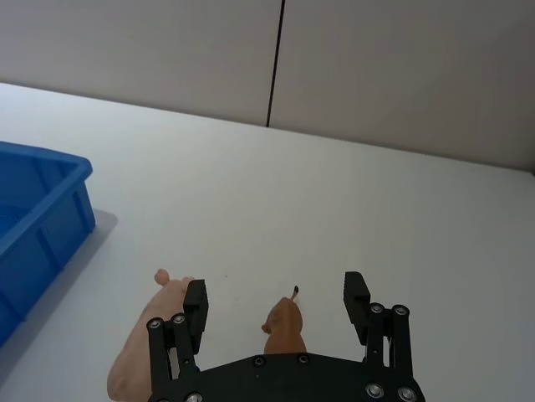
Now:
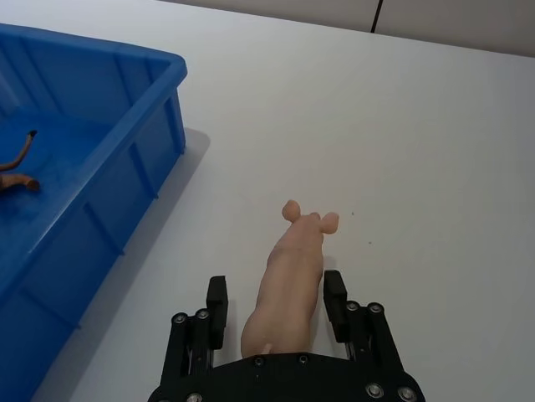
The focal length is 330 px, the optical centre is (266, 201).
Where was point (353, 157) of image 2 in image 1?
[235, 230]
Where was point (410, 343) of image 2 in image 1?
hidden
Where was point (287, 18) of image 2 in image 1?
[199, 113]
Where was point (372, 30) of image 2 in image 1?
[267, 124]
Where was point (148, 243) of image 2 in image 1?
[50, 310]
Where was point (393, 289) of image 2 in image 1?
[249, 335]
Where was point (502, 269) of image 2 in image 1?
[335, 313]
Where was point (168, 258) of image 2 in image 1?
[66, 321]
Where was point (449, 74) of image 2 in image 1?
[321, 160]
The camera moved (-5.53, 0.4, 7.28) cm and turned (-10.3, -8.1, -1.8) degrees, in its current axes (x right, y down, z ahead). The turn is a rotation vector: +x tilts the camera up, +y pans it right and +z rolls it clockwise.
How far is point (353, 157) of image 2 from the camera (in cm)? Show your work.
Match in image 1: (235, 230)
Lens distortion: small
With the camera's turn undone = (235, 230) rotated by (10.3, 8.1, 1.8) degrees = (282, 170)
Parallax in x = 282 − 353 = -71 px
Pixels from centre = 282 − 266 = 16 px
Depth = (focal length × move right − pixels from centre × move ahead) ÷ parallax = (330 × (-5.53) − 16 × 7.28) ÷ (-71) = (-1824.9 − 116.48) ÷ (-71) = -1941.38 ÷ (-71) = 27.3 cm
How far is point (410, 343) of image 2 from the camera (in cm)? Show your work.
Match in image 1: hidden, so can't triangulate
Depth ≈ 18.0 cm
